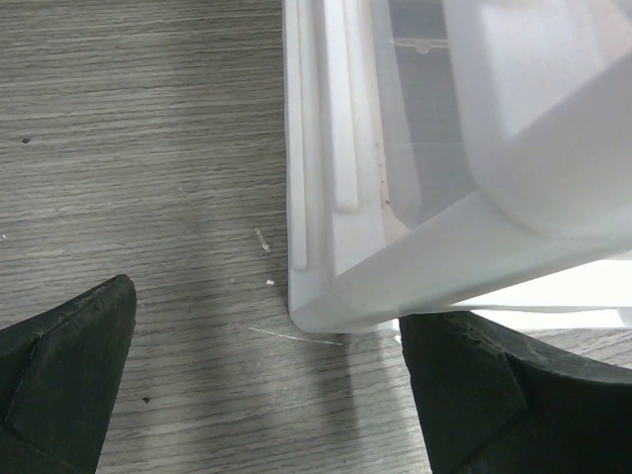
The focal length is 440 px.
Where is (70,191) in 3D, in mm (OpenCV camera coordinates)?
(-99, -18, 167)

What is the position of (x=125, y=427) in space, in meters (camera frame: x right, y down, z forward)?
(-0.067, 0.067, 0.147)

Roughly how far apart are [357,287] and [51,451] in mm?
78

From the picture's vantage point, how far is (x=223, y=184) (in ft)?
0.59

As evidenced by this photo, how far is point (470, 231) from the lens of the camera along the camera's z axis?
0.250 ft

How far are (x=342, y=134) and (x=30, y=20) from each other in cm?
16.5

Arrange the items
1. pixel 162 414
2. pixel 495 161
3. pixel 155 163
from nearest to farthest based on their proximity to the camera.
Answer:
pixel 495 161 → pixel 162 414 → pixel 155 163

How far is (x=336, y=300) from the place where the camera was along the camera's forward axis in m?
0.12

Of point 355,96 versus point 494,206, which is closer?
point 494,206

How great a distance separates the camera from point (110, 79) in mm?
185

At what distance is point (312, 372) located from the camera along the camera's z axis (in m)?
0.17

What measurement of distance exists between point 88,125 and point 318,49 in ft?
0.34

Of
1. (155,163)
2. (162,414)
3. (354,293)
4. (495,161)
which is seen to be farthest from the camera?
(155,163)

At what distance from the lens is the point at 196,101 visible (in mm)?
190

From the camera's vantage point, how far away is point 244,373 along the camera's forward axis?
0.16 m

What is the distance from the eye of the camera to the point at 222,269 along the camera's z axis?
17.1cm

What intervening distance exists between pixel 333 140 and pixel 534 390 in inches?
3.11

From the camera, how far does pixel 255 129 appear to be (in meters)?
0.19

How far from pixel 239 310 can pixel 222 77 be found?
10.6 centimetres

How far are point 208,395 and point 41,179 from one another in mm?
109

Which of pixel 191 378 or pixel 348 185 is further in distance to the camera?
pixel 191 378

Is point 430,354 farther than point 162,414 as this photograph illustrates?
No

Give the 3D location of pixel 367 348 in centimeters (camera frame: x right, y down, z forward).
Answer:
(2.0, 4.3, 17.3)
